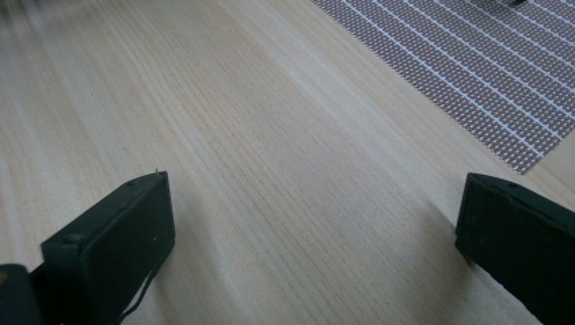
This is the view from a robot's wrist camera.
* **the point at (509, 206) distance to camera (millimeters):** 78
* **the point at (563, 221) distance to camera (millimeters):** 67
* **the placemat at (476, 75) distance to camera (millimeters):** 158
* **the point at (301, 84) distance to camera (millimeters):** 156
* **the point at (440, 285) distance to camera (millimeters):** 112
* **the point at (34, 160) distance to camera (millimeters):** 138
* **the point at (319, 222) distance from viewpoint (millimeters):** 123
